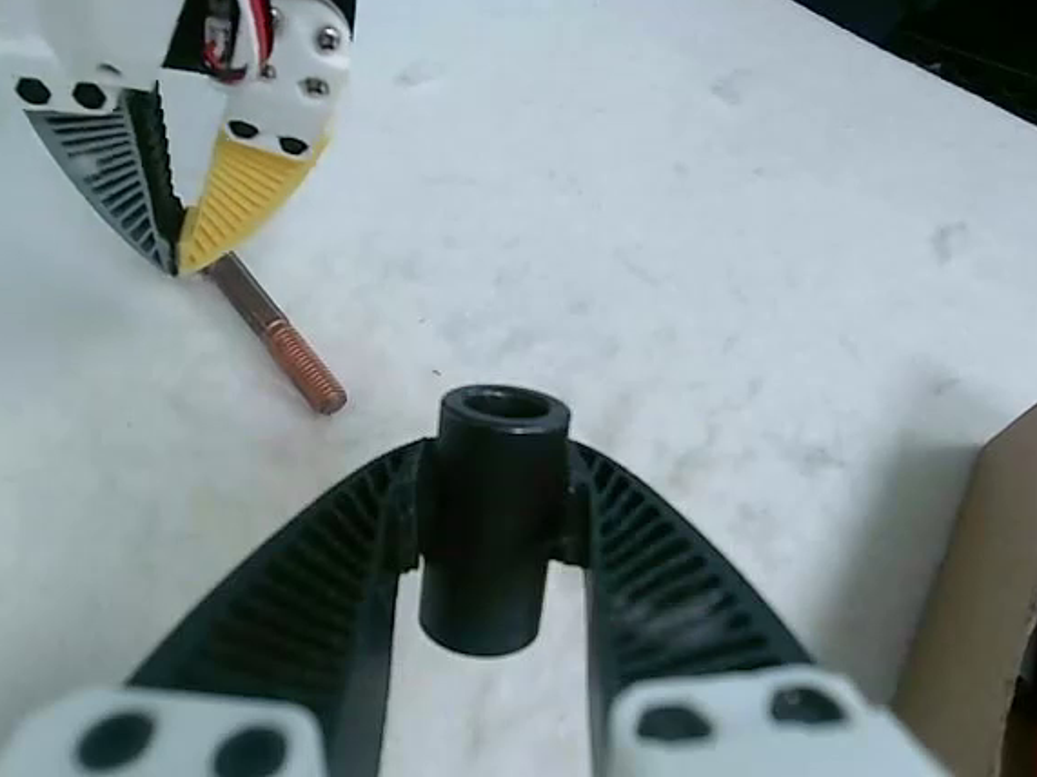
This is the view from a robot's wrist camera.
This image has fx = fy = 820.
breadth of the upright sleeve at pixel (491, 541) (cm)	2.2
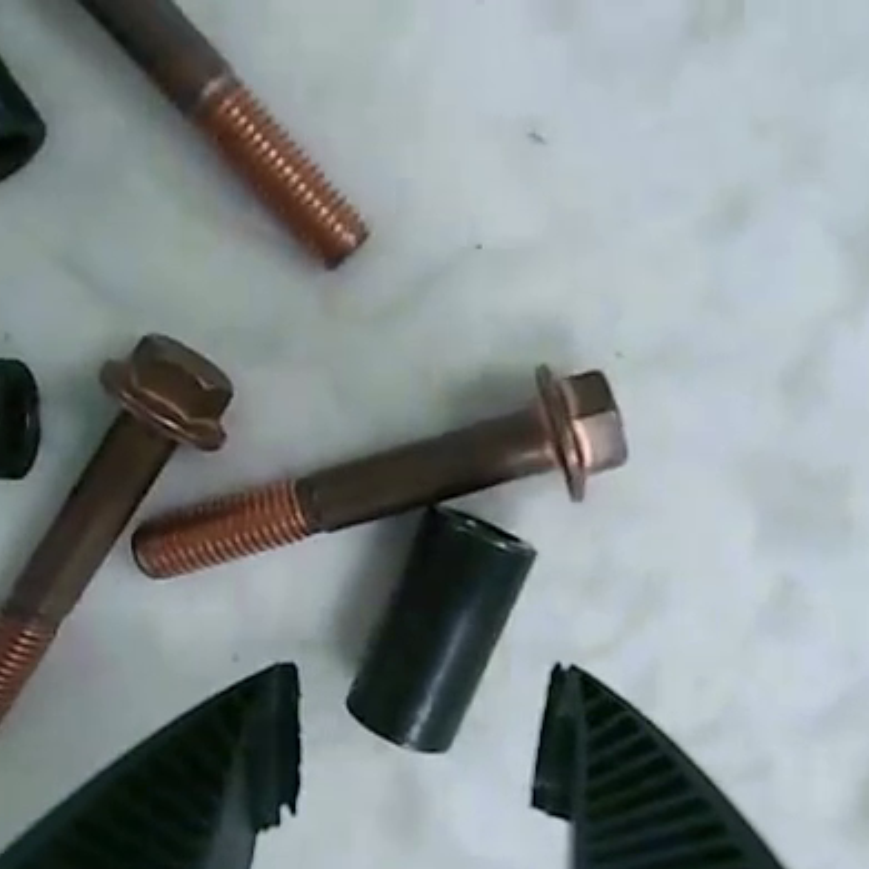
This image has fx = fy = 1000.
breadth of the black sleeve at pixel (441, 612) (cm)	1.6
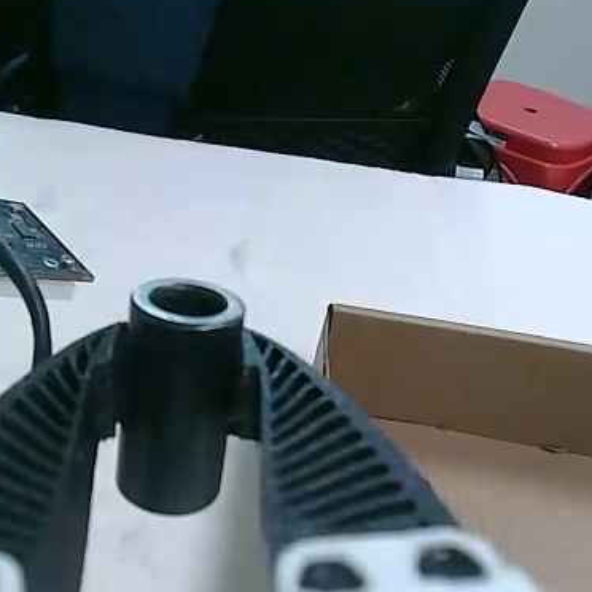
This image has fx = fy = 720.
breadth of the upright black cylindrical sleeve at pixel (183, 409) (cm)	2.3
